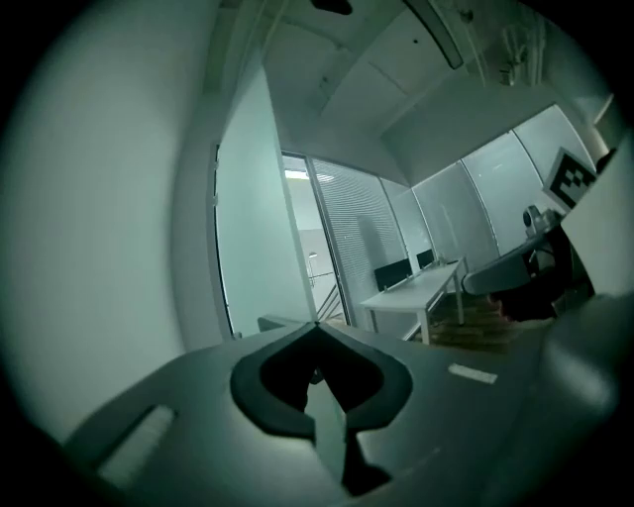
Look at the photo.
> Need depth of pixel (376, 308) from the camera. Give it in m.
1.09
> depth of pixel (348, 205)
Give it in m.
1.54
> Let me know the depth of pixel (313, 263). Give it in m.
1.15
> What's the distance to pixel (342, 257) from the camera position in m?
1.30
